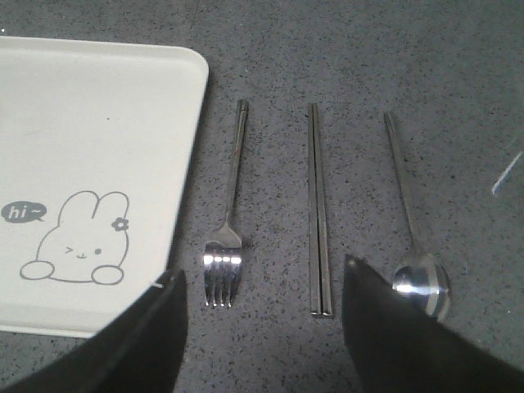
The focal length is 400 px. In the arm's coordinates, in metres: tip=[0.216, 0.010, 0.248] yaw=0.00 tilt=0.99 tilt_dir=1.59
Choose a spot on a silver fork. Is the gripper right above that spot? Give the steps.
Silver fork: pixel (223, 257)
Going straight down, the gripper lands at: (277, 390)
Offset right in the image ≈ -0.035 m
Offset up in the image ≈ 0.081 m
Image right, in the arm's axes = (cos(yaw), sin(yaw)) = (cos(0.00), sin(0.00)) = (1.000, 0.000)
Image up, in the arm's axes = (-sin(yaw), cos(yaw)) = (0.000, 1.000)
Move = offset right × image right + offset up × image up = -0.035 × (1.000, 0.000) + 0.081 × (0.000, 1.000) = (-0.035, 0.081) m
Goal = tip + move = (0.216, 0.010) + (-0.035, 0.081) = (0.181, 0.091) m
Distance to move = √((-0.035)² + 0.081²) = 0.088 m
Lined up (within 0.02 m)? 0.088 ≥ 0.02, so no
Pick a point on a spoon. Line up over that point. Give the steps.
Spoon: pixel (421, 280)
Going straight down, the gripper lands at: (277, 390)
Offset right in the image ≈ 0.096 m
Offset up in the image ≈ 0.065 m
Image right, in the arm's axes = (cos(yaw), sin(yaw)) = (cos(0.00), sin(0.00)) = (1.000, 0.000)
Image up, in the arm's axes = (-sin(yaw), cos(yaw)) = (0.000, 1.000)
Move = offset right × image right + offset up × image up = 0.096 × (1.000, 0.000) + 0.065 × (0.000, 1.000) = (0.096, 0.065) m
Goal = tip + move = (0.216, 0.010) + (0.096, 0.065) = (0.312, 0.075) m
Distance to move = √(0.096² + 0.065²) = 0.116 m
Lined up before moving (within 0.02 m)? 0.116 ≥ 0.02, so no
